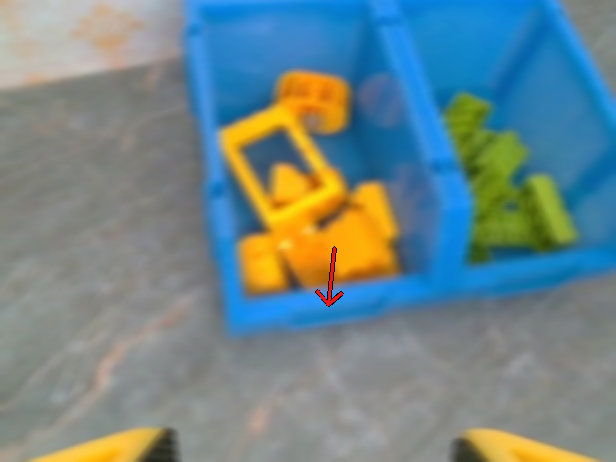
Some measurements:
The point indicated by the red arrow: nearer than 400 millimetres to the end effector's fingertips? yes
